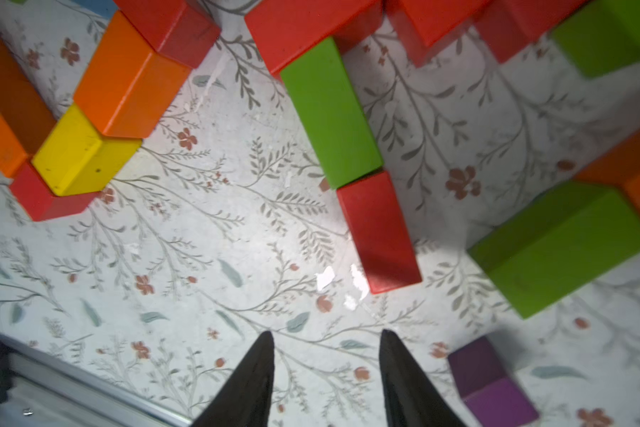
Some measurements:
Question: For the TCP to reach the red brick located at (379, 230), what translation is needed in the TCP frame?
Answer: To get to the red brick located at (379, 230): 24 millimeters to the right, 23 millimeters up and 44 millimeters forward.

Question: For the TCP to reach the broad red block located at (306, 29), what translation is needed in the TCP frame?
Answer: To get to the broad red block located at (306, 29): 12 millimeters to the left, 108 millimeters up and 70 millimeters forward.

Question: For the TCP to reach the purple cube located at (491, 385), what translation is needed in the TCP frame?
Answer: To get to the purple cube located at (491, 385): 85 millimeters to the right, 47 millimeters down and 13 millimeters forward.

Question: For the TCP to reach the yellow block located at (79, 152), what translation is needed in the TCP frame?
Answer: To get to the yellow block located at (79, 152): 160 millimeters to the left, 51 millimeters up and 85 millimeters forward.

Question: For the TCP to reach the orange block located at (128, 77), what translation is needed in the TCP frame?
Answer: To get to the orange block located at (128, 77): 113 millimeters to the left, 90 millimeters up and 85 millimeters forward.

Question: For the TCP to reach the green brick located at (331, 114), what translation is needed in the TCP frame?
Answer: To get to the green brick located at (331, 114): 1 millimeter to the left, 74 millimeters up and 60 millimeters forward.

